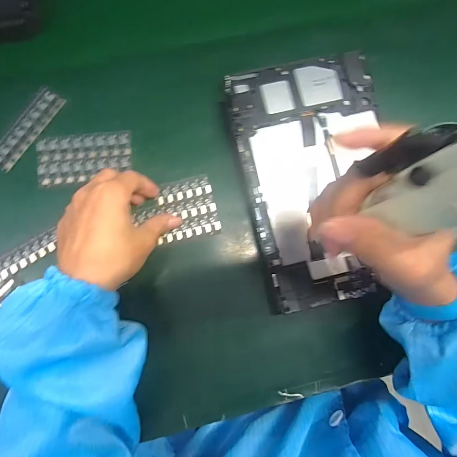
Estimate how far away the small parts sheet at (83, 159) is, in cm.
32.6
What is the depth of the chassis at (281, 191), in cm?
30.7
